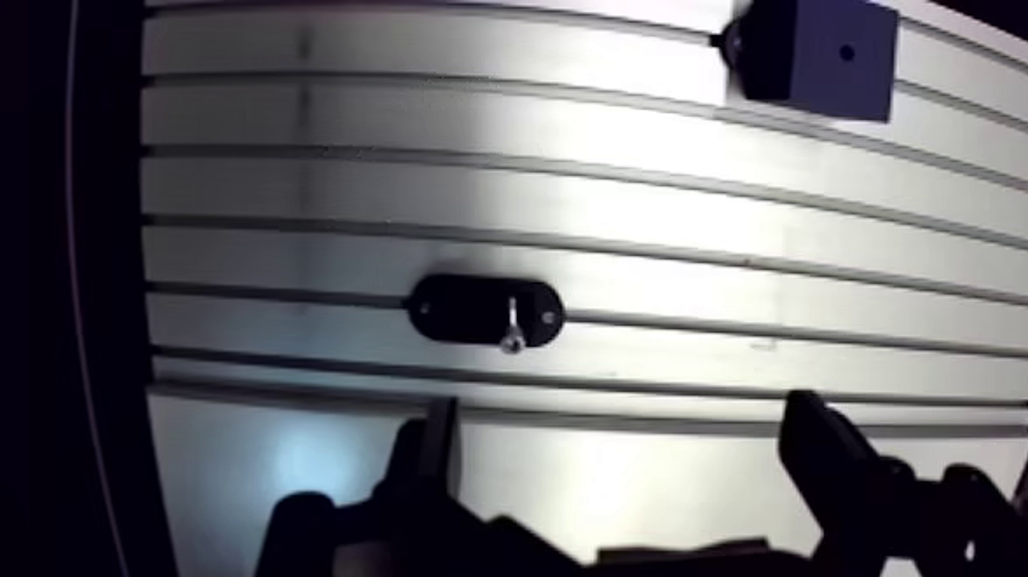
Someone meant to say 'the left one' of the dark blue block at (784, 63) and the small bright bolt at (512, 326), as the camera sees them, but said 'the right one' by mistake. Which did they intend, the small bright bolt at (512, 326) or the dark blue block at (784, 63)? the small bright bolt
Suppose a straight sweep across the picture passes the small bright bolt at (512, 326) and then the dark blue block at (784, 63). Does it end on the left or right side? right
